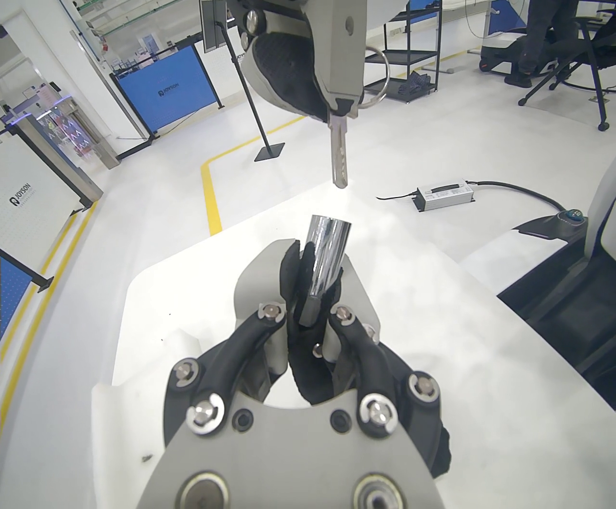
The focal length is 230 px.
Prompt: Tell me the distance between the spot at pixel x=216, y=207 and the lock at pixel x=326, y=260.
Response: 203.6 centimetres

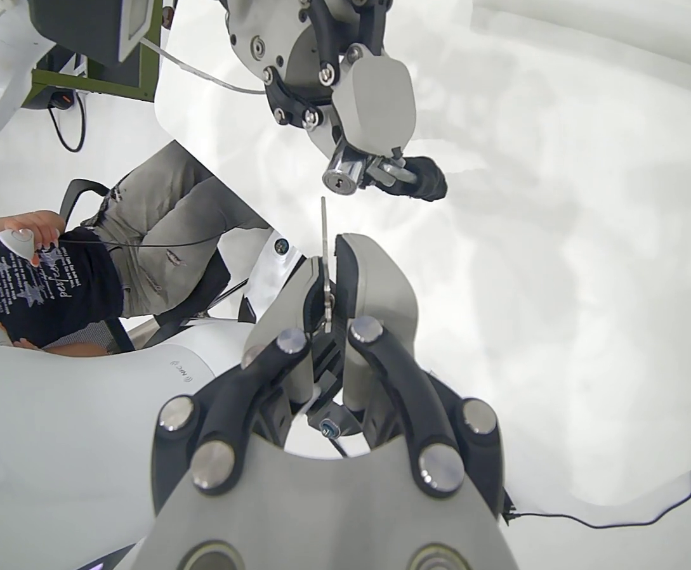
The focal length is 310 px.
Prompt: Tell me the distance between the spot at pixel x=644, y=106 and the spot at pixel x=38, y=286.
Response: 107.7 centimetres

